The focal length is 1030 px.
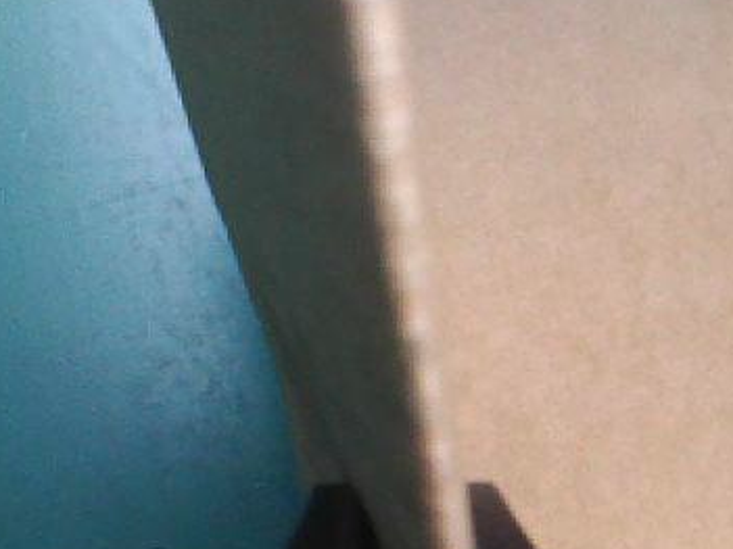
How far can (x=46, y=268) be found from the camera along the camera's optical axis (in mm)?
287

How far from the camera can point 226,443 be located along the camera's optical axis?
0.930ft

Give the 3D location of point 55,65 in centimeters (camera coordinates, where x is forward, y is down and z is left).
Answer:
(29.8, -5.9, 8.8)

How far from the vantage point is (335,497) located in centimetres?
11.1

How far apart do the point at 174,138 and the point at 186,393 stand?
2.87 inches

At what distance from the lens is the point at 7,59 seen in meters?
0.297

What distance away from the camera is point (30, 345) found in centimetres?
28.2

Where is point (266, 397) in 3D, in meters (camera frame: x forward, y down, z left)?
(0.287, 0.034, 0.028)

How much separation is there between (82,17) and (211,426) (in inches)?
4.86

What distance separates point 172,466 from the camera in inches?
11.05

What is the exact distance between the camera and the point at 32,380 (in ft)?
0.921

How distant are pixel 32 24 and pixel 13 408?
109 millimetres

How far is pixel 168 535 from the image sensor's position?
0.277 metres

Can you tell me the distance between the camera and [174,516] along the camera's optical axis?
27.8cm

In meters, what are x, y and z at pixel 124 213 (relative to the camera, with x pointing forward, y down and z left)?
(0.292, -0.017, 0.068)

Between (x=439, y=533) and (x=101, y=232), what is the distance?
22.0 centimetres
